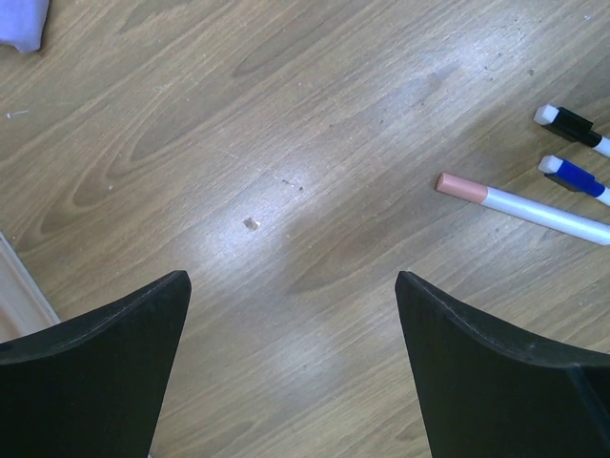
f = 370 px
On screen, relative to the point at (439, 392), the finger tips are higher.
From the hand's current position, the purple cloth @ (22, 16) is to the left.
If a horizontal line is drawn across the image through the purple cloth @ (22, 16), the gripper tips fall below it.
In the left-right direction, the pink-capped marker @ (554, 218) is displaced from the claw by 16.8 cm to the right.
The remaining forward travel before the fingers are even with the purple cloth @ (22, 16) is 18.7 cm.
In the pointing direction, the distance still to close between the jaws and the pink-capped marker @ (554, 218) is 8.1 cm.
